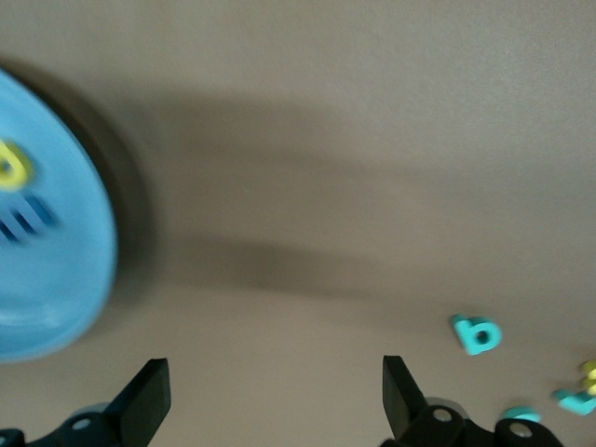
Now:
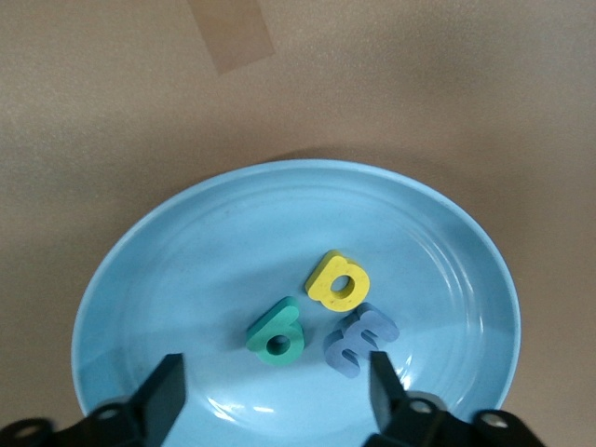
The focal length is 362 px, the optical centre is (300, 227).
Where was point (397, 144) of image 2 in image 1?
[73, 81]
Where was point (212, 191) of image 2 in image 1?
out of view
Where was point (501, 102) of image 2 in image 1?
[154, 84]
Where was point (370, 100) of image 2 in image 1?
[56, 39]
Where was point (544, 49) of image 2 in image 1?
[189, 59]
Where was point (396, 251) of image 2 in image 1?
[56, 160]
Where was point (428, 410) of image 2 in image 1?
on the gripper
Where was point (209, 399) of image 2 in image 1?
out of view
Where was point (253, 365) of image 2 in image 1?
out of view
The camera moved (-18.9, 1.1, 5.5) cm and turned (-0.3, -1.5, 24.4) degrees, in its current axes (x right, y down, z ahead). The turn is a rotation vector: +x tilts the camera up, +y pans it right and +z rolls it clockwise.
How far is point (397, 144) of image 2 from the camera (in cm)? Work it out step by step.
In image 1: (73, 81)
Lens distortion: small
Without the rotation = (73, 81) rotated by (0.3, 1.5, -24.4) degrees = (46, 185)
Disparity in x = 46 - 397 = -351 px
Pixels from centre = 46 - 300 = -254 px
Depth = (focal length × move right - pixels from centre × move ahead) / disparity = (362 × (-18.9) - (-254) × 5.5) / (-351) = (-6841.8 - (-1397)) / (-351) = -5444.8 / (-351) = 15.5 cm
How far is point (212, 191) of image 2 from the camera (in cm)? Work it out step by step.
In image 1: out of view, so can't triangulate
Depth by eye ≈ 13.0 cm
